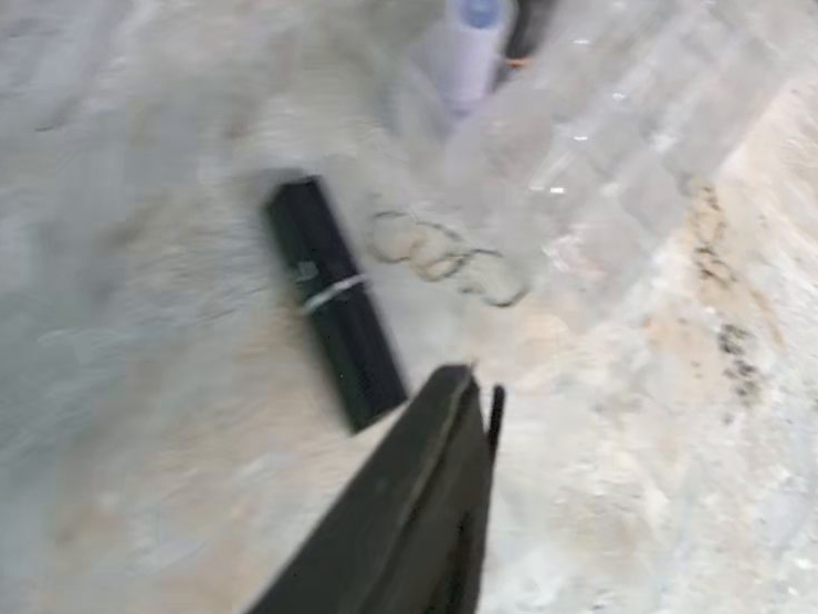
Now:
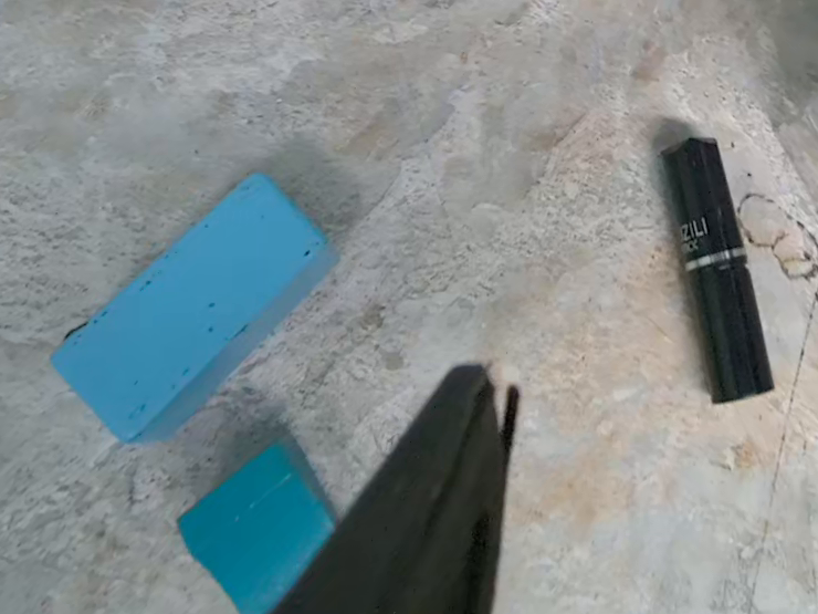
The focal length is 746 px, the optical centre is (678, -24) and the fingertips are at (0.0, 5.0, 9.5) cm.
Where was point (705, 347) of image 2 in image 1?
[336, 386]
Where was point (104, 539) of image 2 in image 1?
out of view
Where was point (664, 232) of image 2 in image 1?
[282, 286]
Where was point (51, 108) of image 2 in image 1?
out of view
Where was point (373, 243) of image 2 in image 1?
out of view
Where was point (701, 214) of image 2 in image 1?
[306, 257]
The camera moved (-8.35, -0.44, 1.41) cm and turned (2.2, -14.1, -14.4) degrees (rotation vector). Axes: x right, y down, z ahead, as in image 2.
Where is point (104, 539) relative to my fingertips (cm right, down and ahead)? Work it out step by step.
In image 1: out of view, so can't triangulate
Depth by eye ~ 18.5 cm
Right of the camera ~ -14.3 cm
Down from the camera ~ 13.1 cm
From the fingertips = (right, down, depth) - fingertips = (-14.3, 13.1, 18.5) - (0.0, 5.0, 9.5) = (-14.3, 8.1, 9.0) cm
Is that point where the fingertips would close? no
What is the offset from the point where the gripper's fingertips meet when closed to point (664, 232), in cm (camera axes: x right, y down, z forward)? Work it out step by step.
In image 1: (282, 286)
Lens distortion: small
With the camera's turn undone = (282, 286) rotated by (-2.2, 14.1, 14.4) degrees = (429, 209)
Parallax in x = 429 - 664 = -235 px
Pixels from centre = 429 - 678 = -249 px
Depth = (focal length * move right - pixels from centre * move ahead) / parallax = (746 * (-8.35) - (-249) * 1.41) / (-235) = (-6229.1 - (-351.09)) / (-235) = -5878.01 / (-235) = 25.0 cm
Right of the camera ~ -0.5 cm
Down from the camera ~ 8.0 cm
From the fingertips = (right, down, depth) - fingertips = (-0.5, 8.0, 25.0) - (0.0, 5.0, 9.5) = (-0.5, 3.0, 15.5) cm
Is that point where the fingertips would close? no
